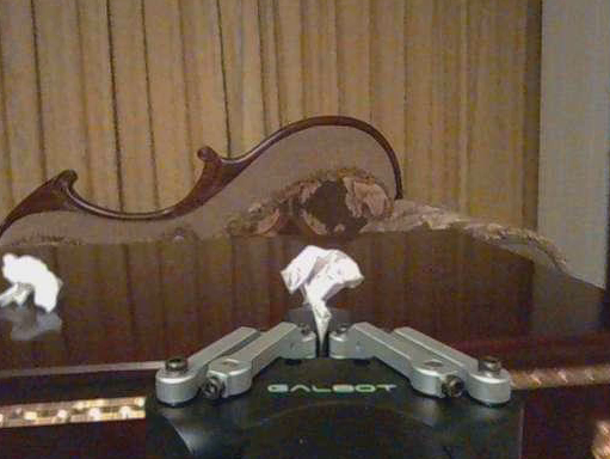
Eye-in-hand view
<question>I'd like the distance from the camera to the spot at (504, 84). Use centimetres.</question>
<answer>~254.1 cm</answer>
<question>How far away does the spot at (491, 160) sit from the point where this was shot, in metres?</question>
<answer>~2.596 m</answer>
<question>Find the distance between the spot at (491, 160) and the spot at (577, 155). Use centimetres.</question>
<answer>~66.8 cm</answer>
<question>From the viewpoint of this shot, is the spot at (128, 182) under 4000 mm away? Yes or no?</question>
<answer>yes</answer>
